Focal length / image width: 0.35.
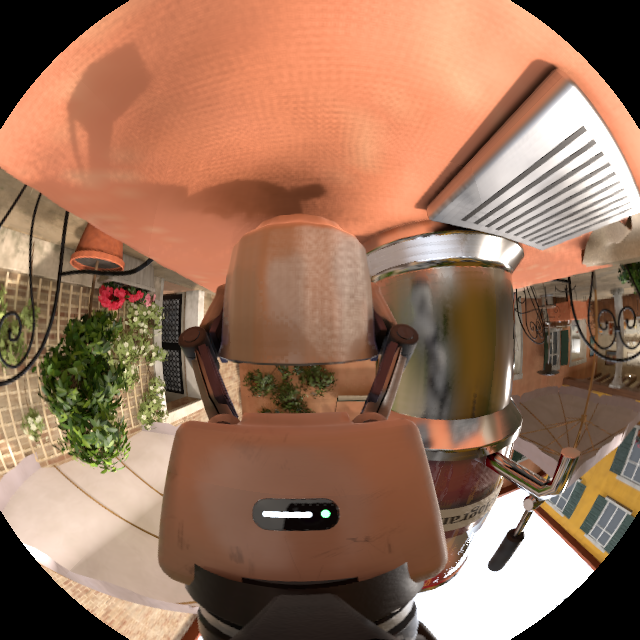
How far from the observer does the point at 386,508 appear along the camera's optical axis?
0.037 metres

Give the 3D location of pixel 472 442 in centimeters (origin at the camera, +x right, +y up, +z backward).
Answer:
(12.1, -9.7, -13.1)

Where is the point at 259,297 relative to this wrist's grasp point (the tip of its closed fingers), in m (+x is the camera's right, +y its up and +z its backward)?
(-0.010, -0.001, 0.052)

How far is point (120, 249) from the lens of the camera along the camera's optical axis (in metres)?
1.118

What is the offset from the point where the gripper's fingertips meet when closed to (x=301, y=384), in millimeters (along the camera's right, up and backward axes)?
(-423, -1528, -4990)

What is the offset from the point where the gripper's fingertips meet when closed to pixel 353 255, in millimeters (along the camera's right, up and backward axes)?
(28, 19, 40)

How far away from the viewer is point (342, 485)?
4.2 cm

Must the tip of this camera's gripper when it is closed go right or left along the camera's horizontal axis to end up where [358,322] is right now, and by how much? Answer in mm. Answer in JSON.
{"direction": "right", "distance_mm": 29}

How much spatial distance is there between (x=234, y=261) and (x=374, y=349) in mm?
77

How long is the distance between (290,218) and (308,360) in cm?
6.5

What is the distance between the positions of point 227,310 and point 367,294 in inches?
2.57

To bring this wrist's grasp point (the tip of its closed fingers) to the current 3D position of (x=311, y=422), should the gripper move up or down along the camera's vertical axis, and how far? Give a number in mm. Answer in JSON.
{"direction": "down", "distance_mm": 38}

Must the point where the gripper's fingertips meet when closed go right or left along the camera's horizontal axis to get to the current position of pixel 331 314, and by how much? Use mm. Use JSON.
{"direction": "right", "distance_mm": 18}

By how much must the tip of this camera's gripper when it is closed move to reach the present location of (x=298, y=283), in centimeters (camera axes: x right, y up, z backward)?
(0.5, 0.4, 5.3)

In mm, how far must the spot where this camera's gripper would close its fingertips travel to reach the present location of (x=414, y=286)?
102

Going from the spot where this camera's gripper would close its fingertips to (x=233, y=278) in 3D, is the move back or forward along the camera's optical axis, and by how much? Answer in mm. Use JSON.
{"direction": "back", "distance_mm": 43}

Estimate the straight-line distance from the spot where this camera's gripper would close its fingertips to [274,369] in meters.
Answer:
5.284

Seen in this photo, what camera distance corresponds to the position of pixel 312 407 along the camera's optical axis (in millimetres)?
5060

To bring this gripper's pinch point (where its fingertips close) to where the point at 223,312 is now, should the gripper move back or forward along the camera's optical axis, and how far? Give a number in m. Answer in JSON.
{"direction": "back", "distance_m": 0.034}

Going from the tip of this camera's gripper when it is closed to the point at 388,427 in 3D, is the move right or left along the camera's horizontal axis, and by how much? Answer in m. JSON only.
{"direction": "right", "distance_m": 0.032}
